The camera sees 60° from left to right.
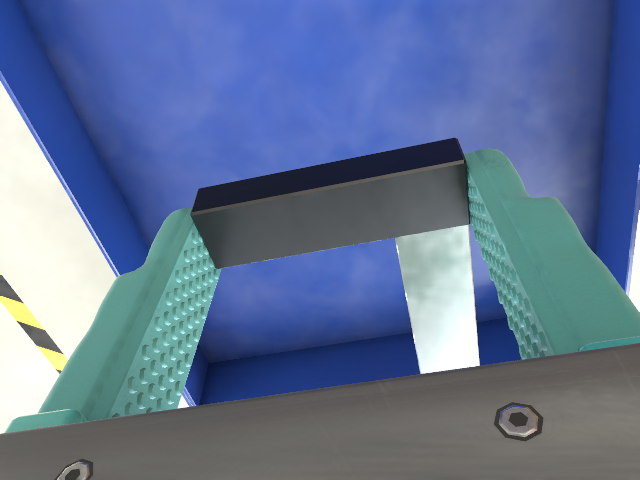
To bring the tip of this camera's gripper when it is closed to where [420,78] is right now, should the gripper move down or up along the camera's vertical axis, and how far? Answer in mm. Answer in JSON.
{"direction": "up", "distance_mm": 88}

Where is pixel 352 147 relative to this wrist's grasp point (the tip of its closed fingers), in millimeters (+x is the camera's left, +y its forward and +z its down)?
(-17, 203, -52)

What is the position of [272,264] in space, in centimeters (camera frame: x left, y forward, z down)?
(3.6, 41.4, 1.8)

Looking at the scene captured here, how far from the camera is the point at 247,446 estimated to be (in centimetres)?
6.2

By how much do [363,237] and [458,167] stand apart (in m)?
0.03

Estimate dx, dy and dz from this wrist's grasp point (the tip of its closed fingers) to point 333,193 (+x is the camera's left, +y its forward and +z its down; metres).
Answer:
(0.001, -0.016, -0.004)

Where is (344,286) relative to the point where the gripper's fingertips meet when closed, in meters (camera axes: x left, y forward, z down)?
(-0.015, 0.274, 0.044)

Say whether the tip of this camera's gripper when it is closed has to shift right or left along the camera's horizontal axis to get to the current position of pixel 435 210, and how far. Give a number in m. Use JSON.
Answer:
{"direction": "right", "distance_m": 0.025}

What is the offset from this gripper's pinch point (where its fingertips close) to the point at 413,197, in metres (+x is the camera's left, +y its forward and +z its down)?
(-0.019, -0.015, -0.003)

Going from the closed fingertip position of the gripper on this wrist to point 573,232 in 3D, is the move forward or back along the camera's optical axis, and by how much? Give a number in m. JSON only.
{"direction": "back", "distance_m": 0.050}

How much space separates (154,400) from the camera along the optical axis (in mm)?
107

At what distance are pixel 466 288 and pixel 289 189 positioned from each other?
63 mm

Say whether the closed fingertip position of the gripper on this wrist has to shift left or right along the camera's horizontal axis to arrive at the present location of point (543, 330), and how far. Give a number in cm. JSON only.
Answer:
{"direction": "right", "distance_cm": 3.0}

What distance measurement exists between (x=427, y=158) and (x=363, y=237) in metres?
0.03

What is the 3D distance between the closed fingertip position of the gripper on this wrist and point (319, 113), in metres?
0.20

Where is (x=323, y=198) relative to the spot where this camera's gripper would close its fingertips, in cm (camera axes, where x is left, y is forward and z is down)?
(0.3, -1.5, -0.3)

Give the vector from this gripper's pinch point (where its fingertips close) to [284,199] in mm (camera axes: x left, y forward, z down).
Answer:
(13, -14, -2)

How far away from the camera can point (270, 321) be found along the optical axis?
450mm

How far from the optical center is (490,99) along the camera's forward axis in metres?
0.34

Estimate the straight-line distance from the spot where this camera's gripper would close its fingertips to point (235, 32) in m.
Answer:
0.20
